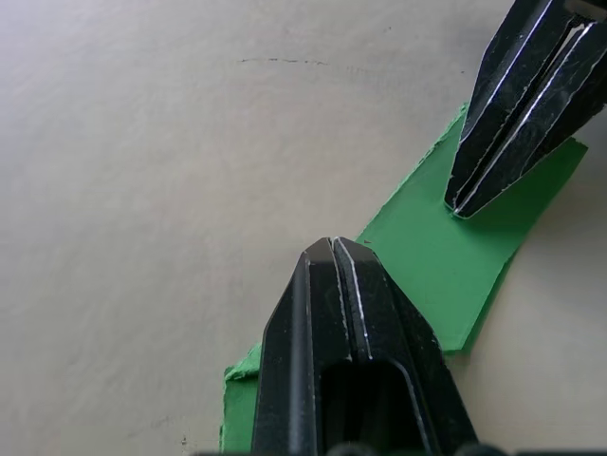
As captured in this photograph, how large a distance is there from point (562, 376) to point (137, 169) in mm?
133

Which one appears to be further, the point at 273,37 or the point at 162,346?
the point at 273,37

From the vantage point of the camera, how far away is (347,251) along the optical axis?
83 millimetres

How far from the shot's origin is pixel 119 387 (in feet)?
0.297

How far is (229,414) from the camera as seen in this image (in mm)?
84

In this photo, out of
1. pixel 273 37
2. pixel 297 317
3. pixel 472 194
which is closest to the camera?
pixel 297 317

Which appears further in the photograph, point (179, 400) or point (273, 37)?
point (273, 37)

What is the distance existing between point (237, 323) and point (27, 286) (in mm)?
58

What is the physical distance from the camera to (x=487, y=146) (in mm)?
105

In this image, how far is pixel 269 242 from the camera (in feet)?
0.349

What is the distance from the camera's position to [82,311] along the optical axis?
0.097 meters

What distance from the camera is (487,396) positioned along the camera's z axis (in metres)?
0.093

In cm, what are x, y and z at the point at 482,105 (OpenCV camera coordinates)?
(5.0, -3.4, 10.4)

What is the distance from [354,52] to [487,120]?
5.9 cm

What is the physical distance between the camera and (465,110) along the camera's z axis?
13.0cm

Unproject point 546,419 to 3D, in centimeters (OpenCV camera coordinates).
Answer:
(6.0, 4.7, 9.1)

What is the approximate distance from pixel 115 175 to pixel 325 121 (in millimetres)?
69

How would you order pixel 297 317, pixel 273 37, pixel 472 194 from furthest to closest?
pixel 273 37 → pixel 472 194 → pixel 297 317

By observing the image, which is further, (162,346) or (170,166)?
(170,166)

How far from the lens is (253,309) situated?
0.321ft

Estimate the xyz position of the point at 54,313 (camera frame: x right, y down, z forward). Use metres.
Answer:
(-0.065, 0.023, 0.096)

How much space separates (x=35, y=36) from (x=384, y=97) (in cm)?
12.8
